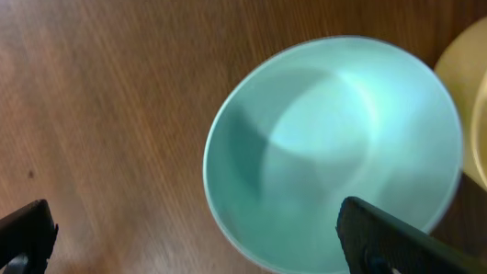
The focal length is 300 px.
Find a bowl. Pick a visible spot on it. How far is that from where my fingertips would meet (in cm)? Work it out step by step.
Where the fingertips would meet: at (196, 214), depth ≈ 9.5 cm
Bowl: at (336, 128), depth ≈ 18.2 cm
Ahead = object depth − fingertip depth = 18.2 − 9.5 = 8.7 cm
Right of the fingertips ≈ 8.5 cm
Down from the fingertips ≈ -2.2 cm
Straight-line distance = √(ahead² + right² + down²) = √(8.7² + 8.5² + (-2.2)²) = 12.4 cm
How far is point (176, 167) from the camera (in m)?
0.188
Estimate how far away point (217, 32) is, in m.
0.171
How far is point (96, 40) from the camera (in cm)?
17.1
